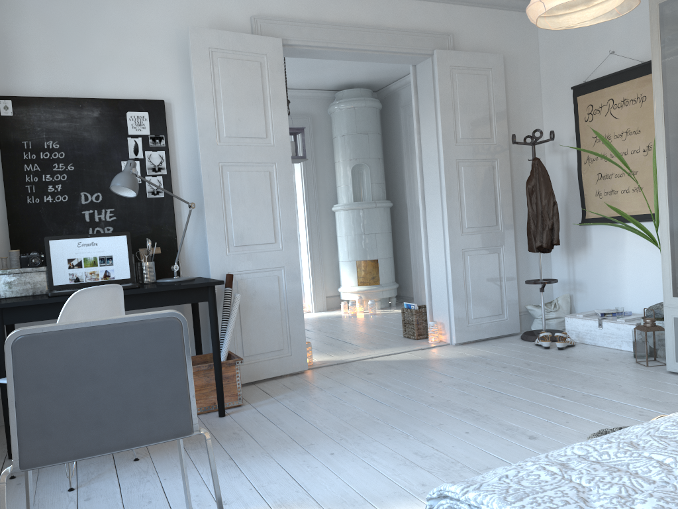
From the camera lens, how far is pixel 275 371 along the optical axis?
4.04m

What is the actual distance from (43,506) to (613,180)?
4268 mm

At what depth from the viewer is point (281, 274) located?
408cm

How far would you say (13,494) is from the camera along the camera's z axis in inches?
95.0

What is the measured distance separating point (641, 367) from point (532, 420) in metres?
1.25

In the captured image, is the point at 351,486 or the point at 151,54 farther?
the point at 151,54

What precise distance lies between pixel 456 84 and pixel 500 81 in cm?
44

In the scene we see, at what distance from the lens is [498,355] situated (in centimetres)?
427

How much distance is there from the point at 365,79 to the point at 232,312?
4421 millimetres

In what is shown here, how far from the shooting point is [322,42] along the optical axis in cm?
424

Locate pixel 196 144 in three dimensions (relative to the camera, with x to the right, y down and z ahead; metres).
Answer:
(-0.95, -0.80, 3.91)

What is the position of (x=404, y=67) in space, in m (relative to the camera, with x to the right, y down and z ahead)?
(0.75, -2.26, 6.71)

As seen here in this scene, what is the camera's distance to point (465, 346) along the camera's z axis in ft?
15.4

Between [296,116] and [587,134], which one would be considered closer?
[587,134]

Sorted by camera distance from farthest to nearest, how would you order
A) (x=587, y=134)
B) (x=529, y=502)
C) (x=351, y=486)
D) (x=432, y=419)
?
(x=587, y=134), (x=432, y=419), (x=351, y=486), (x=529, y=502)

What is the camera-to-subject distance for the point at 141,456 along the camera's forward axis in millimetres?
2745

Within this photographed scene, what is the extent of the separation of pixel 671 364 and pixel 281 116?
292 cm

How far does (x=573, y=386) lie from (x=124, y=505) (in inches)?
95.6

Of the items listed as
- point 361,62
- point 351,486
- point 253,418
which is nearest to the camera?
point 351,486

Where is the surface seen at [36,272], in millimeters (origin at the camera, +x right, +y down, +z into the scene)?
(-1647, 37, 3199)

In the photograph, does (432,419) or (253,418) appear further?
(253,418)

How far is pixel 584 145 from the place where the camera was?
4.74 m

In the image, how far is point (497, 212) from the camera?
16.0ft
